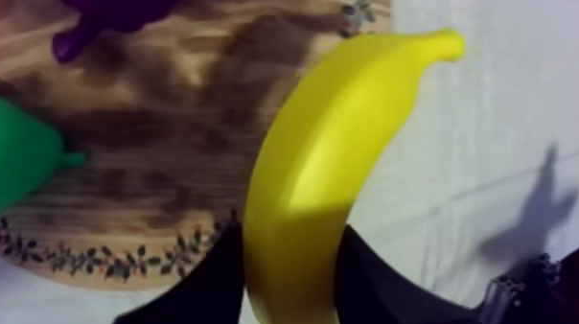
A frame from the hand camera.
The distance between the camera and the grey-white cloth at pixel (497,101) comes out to 265 mm.
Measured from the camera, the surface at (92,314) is 233 mm away.
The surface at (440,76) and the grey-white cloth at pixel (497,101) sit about 67 mm from each other.
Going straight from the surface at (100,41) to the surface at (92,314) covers 195 mm.
